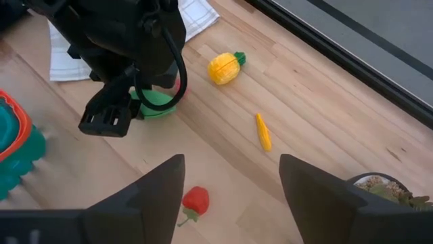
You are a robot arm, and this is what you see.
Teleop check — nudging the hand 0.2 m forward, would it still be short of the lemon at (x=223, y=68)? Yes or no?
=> yes
